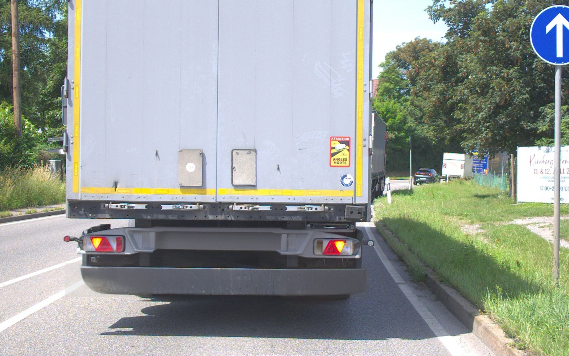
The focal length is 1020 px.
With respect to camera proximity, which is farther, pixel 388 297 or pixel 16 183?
pixel 16 183

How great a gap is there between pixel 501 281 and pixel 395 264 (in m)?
4.55

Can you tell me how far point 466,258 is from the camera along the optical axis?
43.8 ft

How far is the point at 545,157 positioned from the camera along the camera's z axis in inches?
1261

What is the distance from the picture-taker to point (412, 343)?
8.64 meters

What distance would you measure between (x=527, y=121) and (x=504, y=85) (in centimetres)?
168

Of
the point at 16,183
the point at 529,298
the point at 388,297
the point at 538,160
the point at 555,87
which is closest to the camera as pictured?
the point at 529,298

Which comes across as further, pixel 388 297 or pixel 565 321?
pixel 388 297

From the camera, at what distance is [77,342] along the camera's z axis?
8.45 meters

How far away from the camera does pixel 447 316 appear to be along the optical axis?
10223 millimetres

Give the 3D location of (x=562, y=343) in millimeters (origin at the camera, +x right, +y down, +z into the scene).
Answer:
(2072, 1245, 7532)

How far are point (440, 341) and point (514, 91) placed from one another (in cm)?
2700

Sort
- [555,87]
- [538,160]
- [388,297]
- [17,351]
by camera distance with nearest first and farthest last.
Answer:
1. [17,351]
2. [388,297]
3. [538,160]
4. [555,87]

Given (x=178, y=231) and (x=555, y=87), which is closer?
(x=178, y=231)

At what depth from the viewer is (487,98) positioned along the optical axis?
114 feet

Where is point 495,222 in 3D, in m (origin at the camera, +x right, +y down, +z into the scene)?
(5.60, 1.26, 26.76)

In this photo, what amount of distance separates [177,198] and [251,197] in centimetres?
62

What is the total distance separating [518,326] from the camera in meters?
8.00

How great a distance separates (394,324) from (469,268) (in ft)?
10.3

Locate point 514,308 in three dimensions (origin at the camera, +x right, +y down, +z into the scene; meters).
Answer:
(1.90, 1.09, 8.33)

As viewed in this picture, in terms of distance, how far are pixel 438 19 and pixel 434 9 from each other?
51cm

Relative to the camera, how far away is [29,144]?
3347cm

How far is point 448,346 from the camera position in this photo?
851 cm
